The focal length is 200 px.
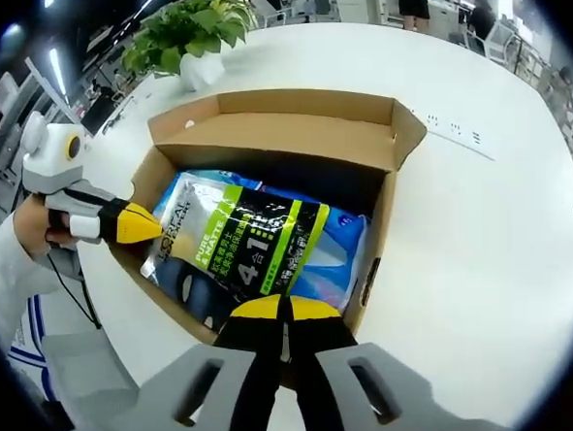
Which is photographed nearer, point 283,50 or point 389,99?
point 389,99

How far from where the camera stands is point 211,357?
0.053m

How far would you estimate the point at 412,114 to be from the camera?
0.129m

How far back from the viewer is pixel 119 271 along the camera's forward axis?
0.899 feet

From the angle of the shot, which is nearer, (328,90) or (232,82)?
(328,90)

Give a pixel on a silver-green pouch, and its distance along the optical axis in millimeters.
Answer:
(254, 244), 147 millimeters

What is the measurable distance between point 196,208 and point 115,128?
99.8 centimetres

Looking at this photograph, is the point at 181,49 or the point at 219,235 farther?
the point at 181,49

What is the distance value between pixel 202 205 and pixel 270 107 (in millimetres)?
202

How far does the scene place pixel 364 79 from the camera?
30.9cm

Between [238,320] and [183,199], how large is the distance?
14.2cm

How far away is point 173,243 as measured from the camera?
17.1 centimetres

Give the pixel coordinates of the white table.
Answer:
[476,239]

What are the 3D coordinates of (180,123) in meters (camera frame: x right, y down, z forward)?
(-0.164, -0.141, 0.264)

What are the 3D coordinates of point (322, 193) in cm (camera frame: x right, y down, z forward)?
(3.2, -1.9, 18.0)

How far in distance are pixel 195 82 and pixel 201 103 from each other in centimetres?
27.2

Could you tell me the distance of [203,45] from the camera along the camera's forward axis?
0.325m

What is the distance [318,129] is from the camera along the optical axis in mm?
206

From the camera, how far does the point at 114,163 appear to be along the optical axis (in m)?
0.471
